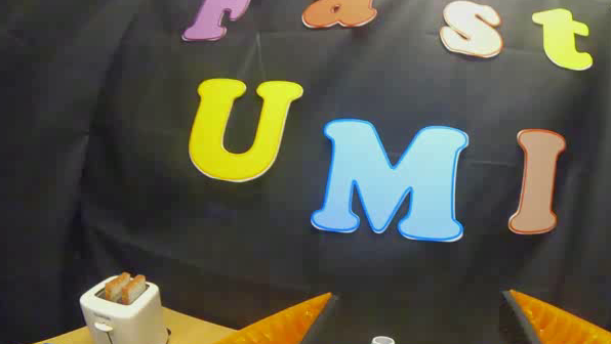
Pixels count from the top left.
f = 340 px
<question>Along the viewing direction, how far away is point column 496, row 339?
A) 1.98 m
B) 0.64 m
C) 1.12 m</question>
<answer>B) 0.64 m</answer>
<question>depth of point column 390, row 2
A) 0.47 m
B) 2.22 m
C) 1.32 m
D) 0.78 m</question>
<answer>D) 0.78 m</answer>
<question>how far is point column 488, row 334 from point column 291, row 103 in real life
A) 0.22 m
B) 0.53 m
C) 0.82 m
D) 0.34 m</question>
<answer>C) 0.82 m</answer>
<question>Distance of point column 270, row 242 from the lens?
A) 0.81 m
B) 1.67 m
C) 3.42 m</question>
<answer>A) 0.81 m</answer>
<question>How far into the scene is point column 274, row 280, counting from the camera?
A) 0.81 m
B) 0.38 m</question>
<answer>A) 0.81 m</answer>
